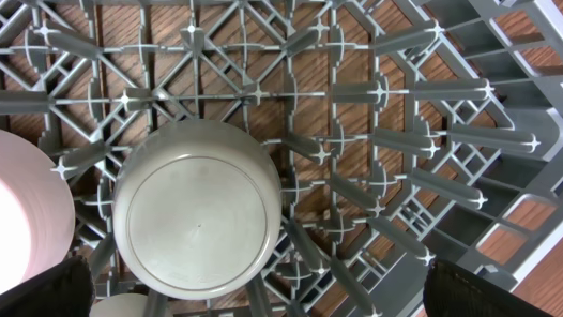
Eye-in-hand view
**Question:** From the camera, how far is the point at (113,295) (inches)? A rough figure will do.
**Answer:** 10 in

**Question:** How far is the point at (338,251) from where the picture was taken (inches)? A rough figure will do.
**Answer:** 12 in

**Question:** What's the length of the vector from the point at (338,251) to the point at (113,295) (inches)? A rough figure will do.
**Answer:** 7 in

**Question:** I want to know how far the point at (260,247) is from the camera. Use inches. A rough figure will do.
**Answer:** 8 in

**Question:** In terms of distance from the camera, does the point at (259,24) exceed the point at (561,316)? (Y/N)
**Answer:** N

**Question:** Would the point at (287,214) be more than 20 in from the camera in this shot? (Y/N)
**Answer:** N

